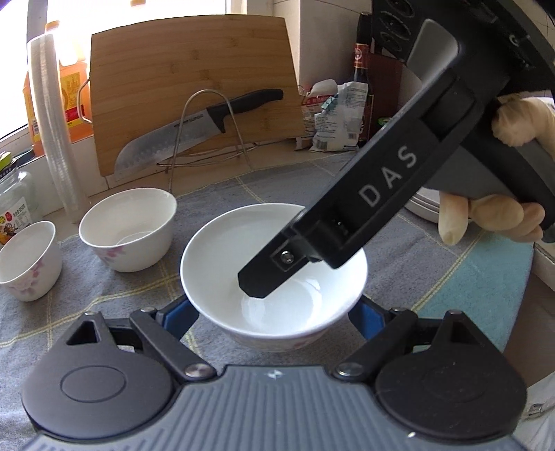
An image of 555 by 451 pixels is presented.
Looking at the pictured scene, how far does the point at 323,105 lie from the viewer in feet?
1.493

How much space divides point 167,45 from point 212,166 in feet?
0.754

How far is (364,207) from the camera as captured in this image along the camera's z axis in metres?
0.066

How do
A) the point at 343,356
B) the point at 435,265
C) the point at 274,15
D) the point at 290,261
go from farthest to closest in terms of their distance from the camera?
1. the point at 274,15
2. the point at 435,265
3. the point at 343,356
4. the point at 290,261

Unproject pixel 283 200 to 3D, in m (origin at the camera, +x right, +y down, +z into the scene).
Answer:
(0.011, -0.045, 0.355)

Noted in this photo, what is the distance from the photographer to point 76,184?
29.7 cm

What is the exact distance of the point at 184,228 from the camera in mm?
301

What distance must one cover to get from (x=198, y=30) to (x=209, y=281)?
40.0 cm

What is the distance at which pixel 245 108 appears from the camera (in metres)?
0.365

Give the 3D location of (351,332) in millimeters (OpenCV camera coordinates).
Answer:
(61, 80, 194)

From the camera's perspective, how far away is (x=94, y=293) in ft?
0.682

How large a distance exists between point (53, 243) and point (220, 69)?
0.343 meters

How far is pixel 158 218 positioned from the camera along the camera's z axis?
277mm

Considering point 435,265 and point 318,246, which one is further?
point 435,265

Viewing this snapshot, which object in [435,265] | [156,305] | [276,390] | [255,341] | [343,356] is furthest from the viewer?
[435,265]

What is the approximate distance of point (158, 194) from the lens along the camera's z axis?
272 millimetres

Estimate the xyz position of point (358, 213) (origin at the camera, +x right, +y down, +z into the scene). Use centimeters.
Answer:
(2.2, -0.5, 6.7)

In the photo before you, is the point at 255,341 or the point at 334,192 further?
the point at 255,341

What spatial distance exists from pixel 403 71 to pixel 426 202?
440 mm

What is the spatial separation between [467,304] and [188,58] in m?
0.492

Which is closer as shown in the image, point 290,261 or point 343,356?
point 290,261

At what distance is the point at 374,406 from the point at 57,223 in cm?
46.2

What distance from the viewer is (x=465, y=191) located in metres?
0.102
